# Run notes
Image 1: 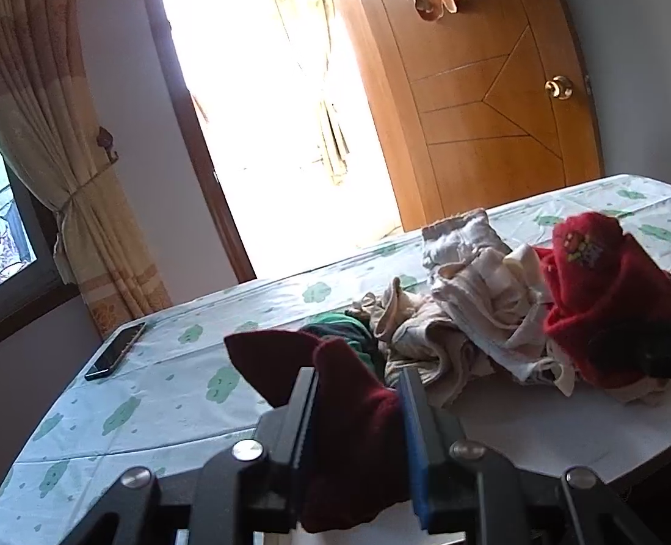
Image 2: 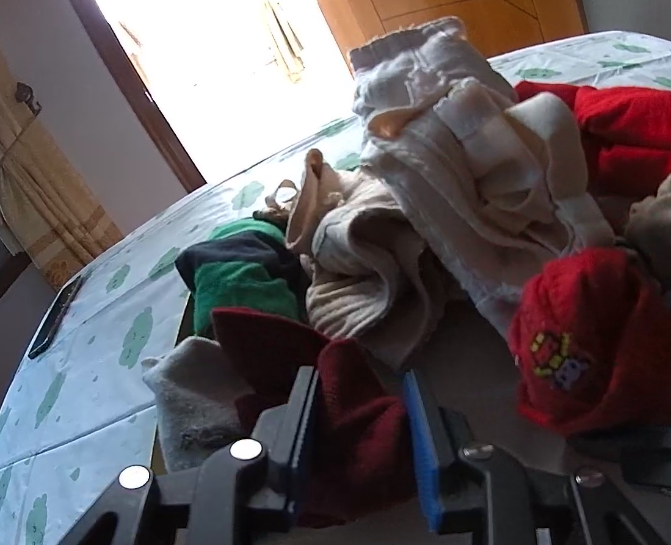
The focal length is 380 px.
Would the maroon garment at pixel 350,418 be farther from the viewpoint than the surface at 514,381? No.
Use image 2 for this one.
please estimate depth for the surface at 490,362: Around 15.3cm.
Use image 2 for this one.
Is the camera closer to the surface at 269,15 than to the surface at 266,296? No.
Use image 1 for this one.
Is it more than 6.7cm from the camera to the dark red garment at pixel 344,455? Yes.
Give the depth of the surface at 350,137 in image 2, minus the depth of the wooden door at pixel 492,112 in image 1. -55.4cm.
